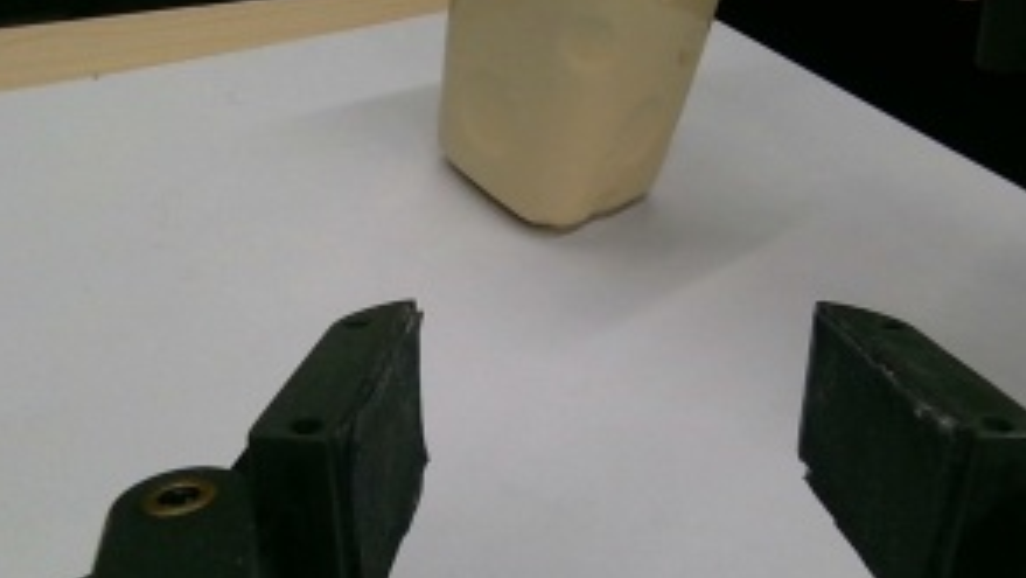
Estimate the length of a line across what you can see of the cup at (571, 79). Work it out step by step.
Real size ≈ 9.5 cm
Endpoints: (446, 69), (687, 89)
Apparent size = √((687 − 446)² + (89 − 69)²) = 242 px
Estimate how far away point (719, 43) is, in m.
0.501
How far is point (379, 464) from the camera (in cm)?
8.5
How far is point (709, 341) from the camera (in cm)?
29.1
